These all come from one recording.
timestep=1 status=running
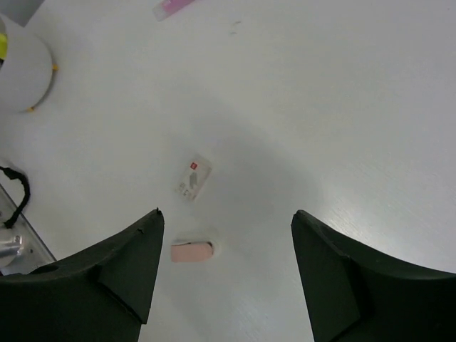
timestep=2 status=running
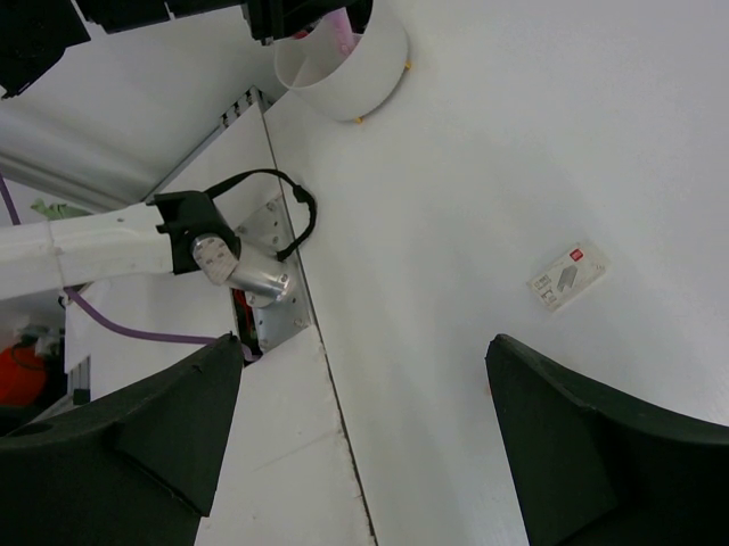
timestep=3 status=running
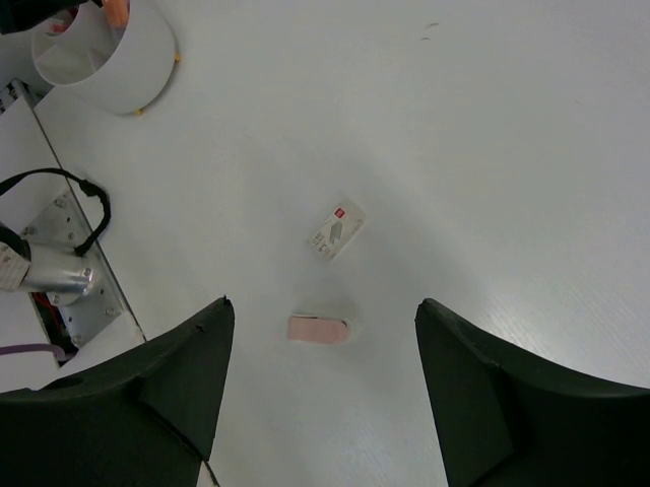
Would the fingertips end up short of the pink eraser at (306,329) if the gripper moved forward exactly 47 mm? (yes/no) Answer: yes
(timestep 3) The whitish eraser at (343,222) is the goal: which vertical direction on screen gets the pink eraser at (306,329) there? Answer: up
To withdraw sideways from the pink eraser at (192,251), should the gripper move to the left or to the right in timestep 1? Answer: right
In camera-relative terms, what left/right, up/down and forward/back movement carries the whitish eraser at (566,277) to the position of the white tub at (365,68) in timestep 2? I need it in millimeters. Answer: left: 168, then up: 235, then forward: 135
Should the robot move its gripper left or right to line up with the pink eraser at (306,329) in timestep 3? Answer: left
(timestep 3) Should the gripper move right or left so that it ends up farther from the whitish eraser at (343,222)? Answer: left
